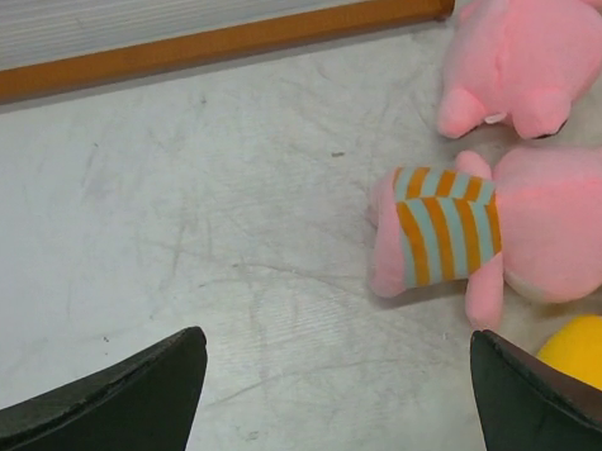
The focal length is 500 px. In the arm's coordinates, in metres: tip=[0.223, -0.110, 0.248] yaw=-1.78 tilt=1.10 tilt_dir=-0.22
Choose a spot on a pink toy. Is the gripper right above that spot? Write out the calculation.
Pink toy: pixel (545, 224)
Going straight down, the gripper lands at: (347, 369)
Error right in the image: about 0.125 m
Error up in the image: about 0.088 m
Image right, in the arm's axes = (cos(yaw), sin(yaw)) = (cos(-1.78), sin(-1.78)) = (-0.208, -0.978)
Image up, in the arm's axes = (-sin(yaw), cos(yaw)) = (0.978, -0.208)
Move = error right * image right + error up * image up = 0.125 * (-0.208, -0.978) + 0.088 * (0.978, -0.208) = (0.060, -0.141) m
Goal = tip + move = (0.223, -0.110) + (0.060, -0.141) = (0.283, -0.251) m
Length of the move = sqrt(0.060^2 + (-0.141)^2) = 0.153 m
Lined up (within 0.02 m)? 0.153 >= 0.02, so no
